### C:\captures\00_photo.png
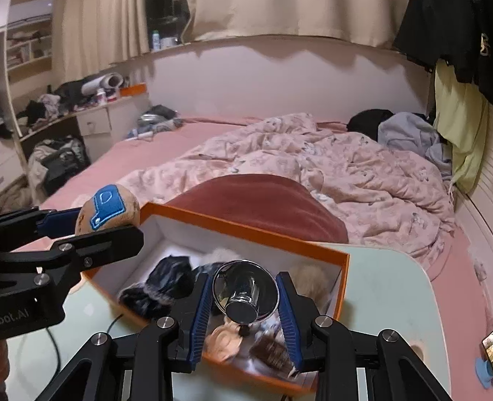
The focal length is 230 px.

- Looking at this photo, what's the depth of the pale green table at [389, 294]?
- 21.7 cm.
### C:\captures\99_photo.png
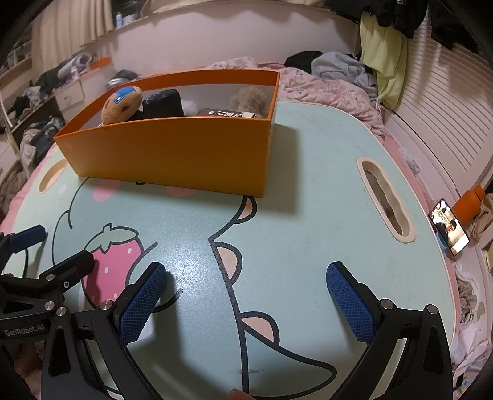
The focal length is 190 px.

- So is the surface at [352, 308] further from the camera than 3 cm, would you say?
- Yes.
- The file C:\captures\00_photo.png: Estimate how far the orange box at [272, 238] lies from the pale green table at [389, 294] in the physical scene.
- 16.8 cm.
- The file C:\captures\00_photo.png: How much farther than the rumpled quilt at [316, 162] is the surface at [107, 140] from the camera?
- 55.3 cm.
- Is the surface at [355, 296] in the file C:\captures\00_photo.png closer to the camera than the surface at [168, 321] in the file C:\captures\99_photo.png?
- No.
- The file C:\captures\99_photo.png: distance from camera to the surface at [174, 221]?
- 14.1 cm.
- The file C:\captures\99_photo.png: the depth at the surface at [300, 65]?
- 85.8 cm.
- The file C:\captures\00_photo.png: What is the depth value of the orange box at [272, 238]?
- 22.2 cm.
